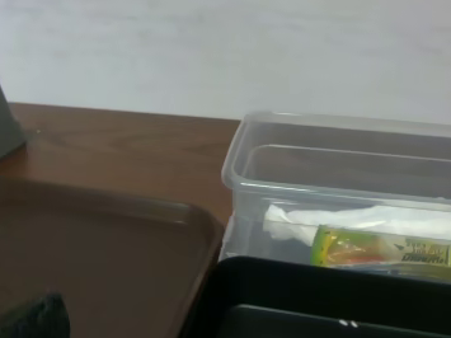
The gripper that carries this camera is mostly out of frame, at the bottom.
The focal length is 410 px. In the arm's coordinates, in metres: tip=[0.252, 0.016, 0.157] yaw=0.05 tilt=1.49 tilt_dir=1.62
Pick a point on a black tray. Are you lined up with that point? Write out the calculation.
Black tray: pixel (273, 305)
Going straight down, the gripper lands: below the image
Error right in the image ≈ 0.008 m
Error up in the image ≈ 0.160 m
Image right, in the arm's axes = (cos(yaw), sin(yaw)) = (cos(0.05), sin(0.05)) = (0.999, 0.050)
Image up, in the arm's axes = (-sin(yaw), cos(yaw)) = (-0.050, 0.999)
Move = error right * image right + error up * image up = 0.008 * (0.999, 0.050) + 0.160 * (-0.050, 0.999) = (0.000, 0.160) m
Target = tip + move = (0.252, 0.016) + (0.000, 0.160) = (0.252, 0.176) m
Distance to move = sqrt(0.000^2 + 0.160^2) = 0.160 m
Lined up (within 0.02 m)? 0.160 >= 0.02, so no
